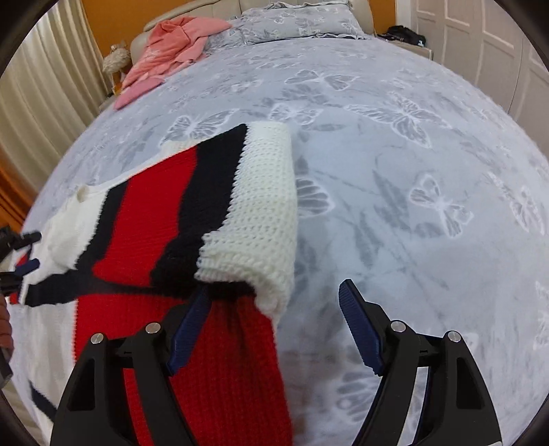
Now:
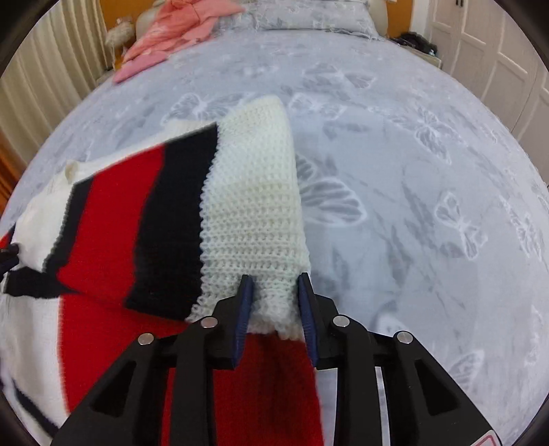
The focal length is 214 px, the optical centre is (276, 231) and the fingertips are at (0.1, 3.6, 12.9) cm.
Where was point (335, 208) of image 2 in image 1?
[303, 202]
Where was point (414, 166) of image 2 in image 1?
[388, 154]
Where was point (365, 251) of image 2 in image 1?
[332, 237]
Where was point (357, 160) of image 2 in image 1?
[327, 157]
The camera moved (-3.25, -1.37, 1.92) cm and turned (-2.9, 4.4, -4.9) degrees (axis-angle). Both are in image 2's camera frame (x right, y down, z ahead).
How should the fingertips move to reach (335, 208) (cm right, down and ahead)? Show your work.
In image 1: (303, 202)
Lens distortion: small
With the camera's turn undone = (303, 202) rotated by (2.9, -4.4, 4.9) degrees = (289, 193)
Parallax in x = 289 - 335 = -46 px
Pixels from centre = 289 - 276 = 13 px
Depth = (focal length * move right - pixels from centre * move ahead) / parallax = (214 * (-3.25) - 13 * 1.92) / (-46) = (-695.5 - 24.96) / (-46) = -720.46 / (-46) = 15.7 cm
Right of the camera: about 4.5 cm
Down from the camera: about -1.7 cm
Offset = (right, down, depth) - fingertips = (4.5, -1.7, 15.7) - (0.1, 3.6, 12.9) = (4.4, -5.3, 2.8) cm
If I closed now, would that point be between the fingertips? no
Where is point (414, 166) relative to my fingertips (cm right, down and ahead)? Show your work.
In image 1: (388, 154)
Lens distortion: too large to triangulate
Depth: about 18.0 cm
Right of the camera: about 14.4 cm
Down from the camera: about -6.7 cm
Offset = (right, down, depth) - fingertips = (14.4, -6.7, 18.0) - (0.1, 3.6, 12.9) = (14.3, -10.3, 5.1) cm
If I closed now, would that point be between the fingertips? no
